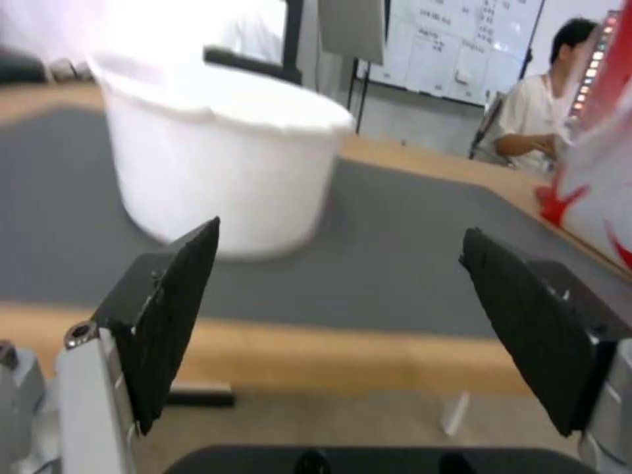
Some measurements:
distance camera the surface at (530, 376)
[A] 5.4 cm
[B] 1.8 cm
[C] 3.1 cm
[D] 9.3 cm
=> [D]
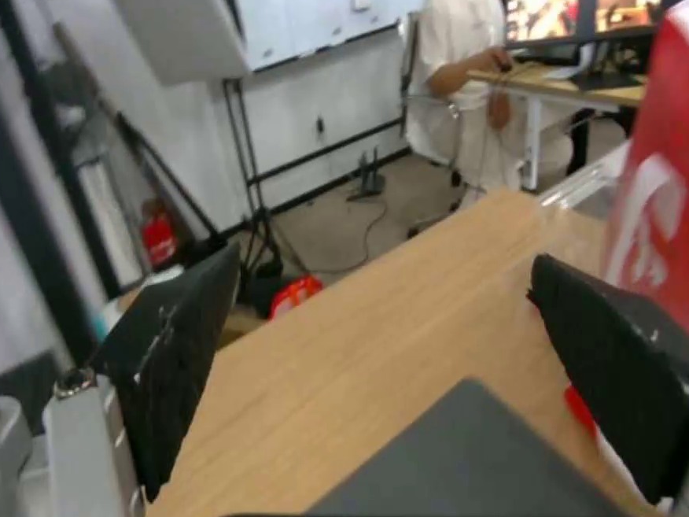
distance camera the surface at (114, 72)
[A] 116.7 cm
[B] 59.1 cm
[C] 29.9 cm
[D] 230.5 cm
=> [D]
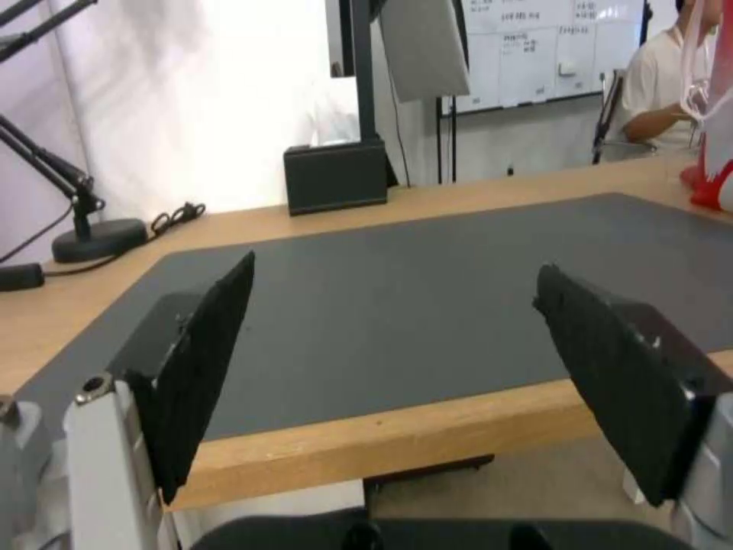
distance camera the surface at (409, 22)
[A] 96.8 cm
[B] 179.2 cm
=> [B]
